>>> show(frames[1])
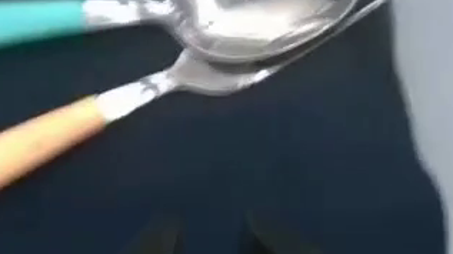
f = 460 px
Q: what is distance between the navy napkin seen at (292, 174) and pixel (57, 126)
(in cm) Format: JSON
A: {"estimate_cm": 7.2}
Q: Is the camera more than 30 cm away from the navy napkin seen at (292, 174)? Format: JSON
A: {"estimate": false}
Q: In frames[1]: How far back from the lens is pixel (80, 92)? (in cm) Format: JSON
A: {"estimate_cm": 14.4}
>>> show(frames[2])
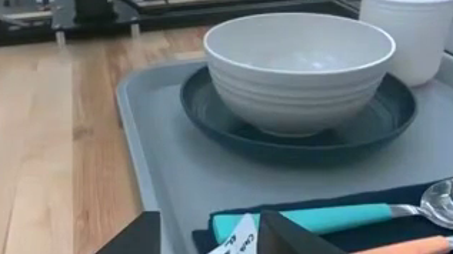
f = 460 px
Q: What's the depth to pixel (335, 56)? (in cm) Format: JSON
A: {"estimate_cm": 44.1}
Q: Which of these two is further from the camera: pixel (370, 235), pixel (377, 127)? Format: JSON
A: {"estimate": "pixel (377, 127)"}
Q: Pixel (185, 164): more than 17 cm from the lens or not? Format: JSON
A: {"estimate": true}
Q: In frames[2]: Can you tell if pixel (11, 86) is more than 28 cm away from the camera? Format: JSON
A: {"estimate": true}
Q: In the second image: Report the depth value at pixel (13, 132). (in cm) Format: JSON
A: {"estimate_cm": 41.8}
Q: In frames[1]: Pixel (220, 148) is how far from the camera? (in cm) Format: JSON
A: {"estimate_cm": 14.5}
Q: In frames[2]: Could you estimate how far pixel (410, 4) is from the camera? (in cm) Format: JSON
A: {"estimate_cm": 45.7}
